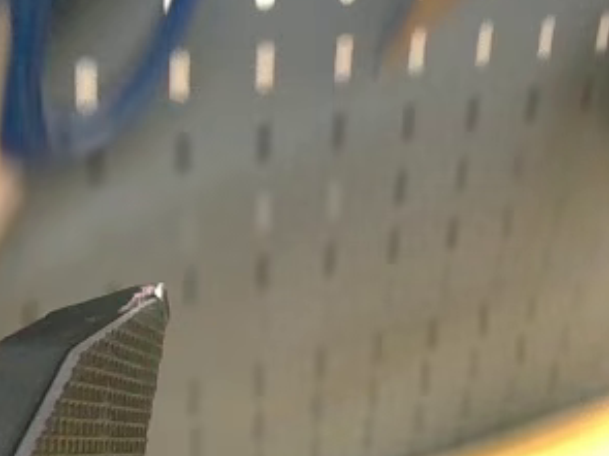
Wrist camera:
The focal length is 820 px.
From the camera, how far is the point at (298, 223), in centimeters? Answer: ~22.6 centimeters.
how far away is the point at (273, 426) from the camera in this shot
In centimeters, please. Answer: ~26.7 centimeters.
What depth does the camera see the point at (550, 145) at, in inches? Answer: ~9.6 inches.
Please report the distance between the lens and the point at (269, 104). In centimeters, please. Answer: ~20.3 centimeters.
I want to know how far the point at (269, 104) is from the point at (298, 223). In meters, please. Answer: ~0.038 meters.
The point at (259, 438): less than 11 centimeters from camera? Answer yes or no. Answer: No.
